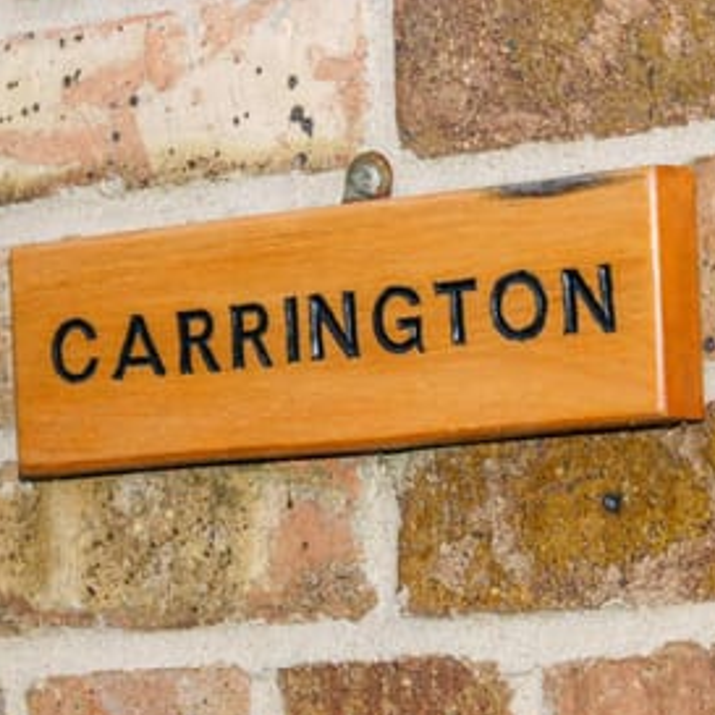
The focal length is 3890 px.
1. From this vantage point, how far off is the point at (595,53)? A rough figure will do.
5ft
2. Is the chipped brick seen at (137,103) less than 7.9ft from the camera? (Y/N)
Y
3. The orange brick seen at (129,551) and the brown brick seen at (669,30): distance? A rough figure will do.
1ft
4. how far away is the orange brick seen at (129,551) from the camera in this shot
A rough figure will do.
6ft
